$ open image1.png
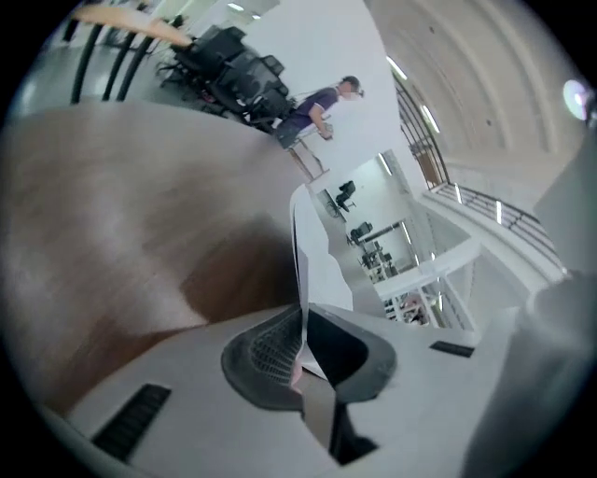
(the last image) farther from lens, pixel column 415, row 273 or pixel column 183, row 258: pixel column 415, row 273
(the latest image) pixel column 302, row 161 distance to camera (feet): 7.4
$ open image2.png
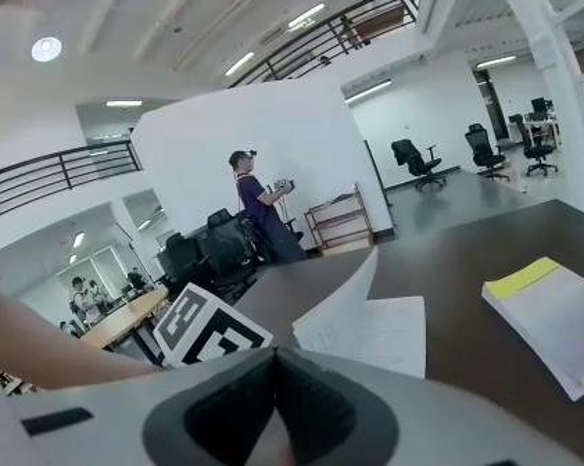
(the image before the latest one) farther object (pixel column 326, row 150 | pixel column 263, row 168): pixel column 326, row 150
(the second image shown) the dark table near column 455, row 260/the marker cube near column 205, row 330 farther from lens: dark table
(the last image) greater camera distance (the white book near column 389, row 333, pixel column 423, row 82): pixel column 423, row 82
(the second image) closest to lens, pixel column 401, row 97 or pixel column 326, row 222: pixel column 326, row 222
